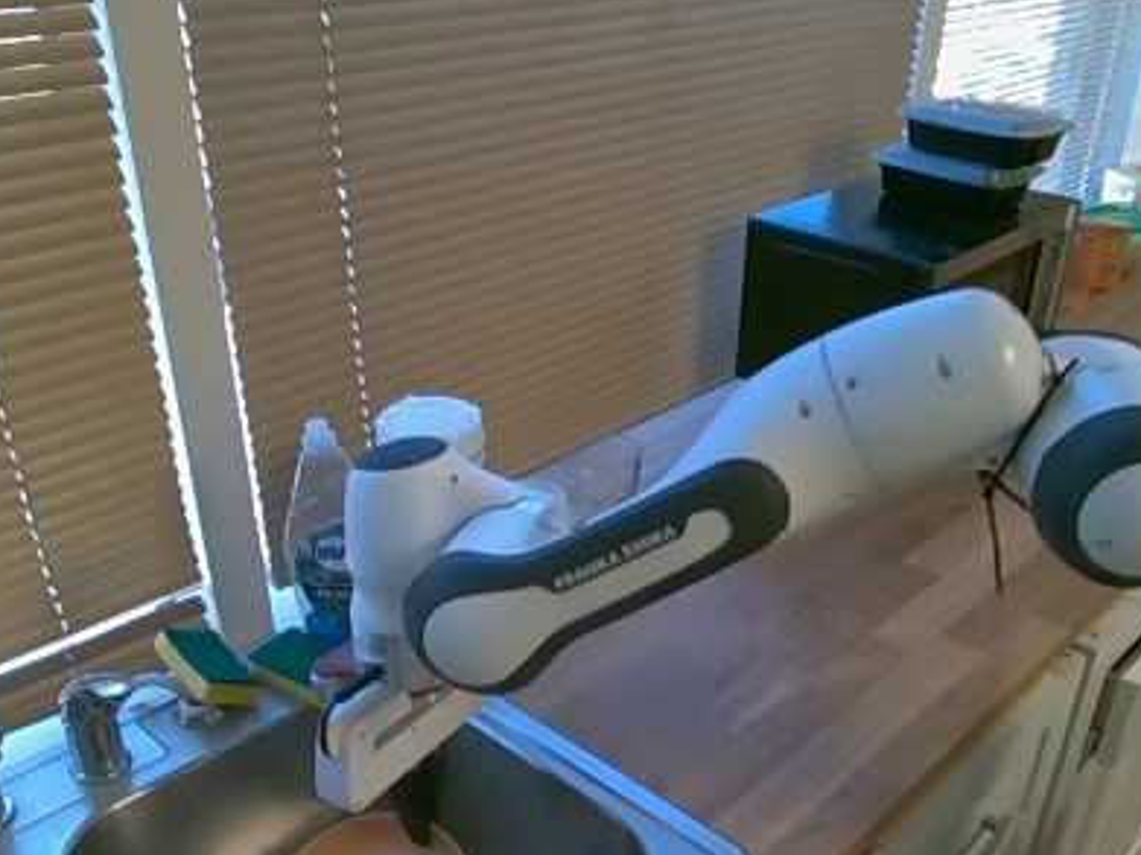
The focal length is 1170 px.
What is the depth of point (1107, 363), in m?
0.707
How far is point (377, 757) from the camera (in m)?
0.881
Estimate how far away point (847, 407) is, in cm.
70.1
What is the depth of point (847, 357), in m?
0.711
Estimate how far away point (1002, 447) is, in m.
0.720
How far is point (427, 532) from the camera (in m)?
0.833
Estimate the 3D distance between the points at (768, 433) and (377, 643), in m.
0.331
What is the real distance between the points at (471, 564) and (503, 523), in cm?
6.8
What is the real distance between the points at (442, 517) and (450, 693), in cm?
18.2
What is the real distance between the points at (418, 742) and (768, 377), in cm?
40.0
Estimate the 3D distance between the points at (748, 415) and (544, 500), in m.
0.187
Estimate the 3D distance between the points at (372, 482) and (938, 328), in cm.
38.5
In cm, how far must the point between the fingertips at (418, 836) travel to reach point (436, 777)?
6.0
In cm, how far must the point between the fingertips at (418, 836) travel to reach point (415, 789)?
6.6
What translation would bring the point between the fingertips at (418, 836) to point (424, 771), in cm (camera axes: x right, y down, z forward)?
0.8, -6.2, -3.9
